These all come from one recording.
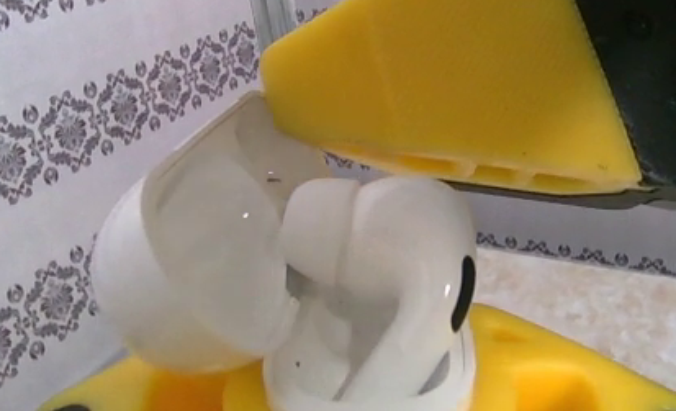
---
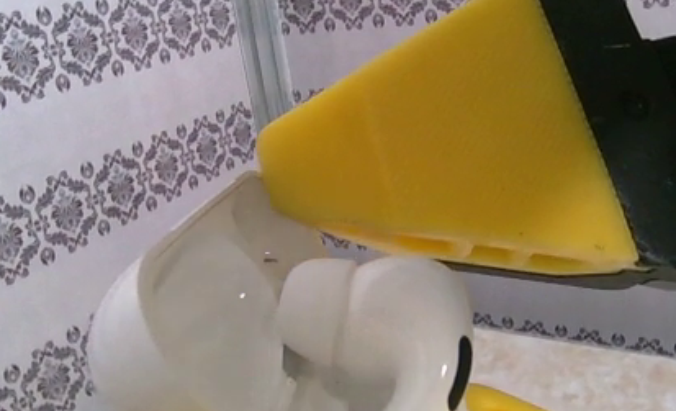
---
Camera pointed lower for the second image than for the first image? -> No.
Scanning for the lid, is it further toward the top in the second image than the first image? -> No.
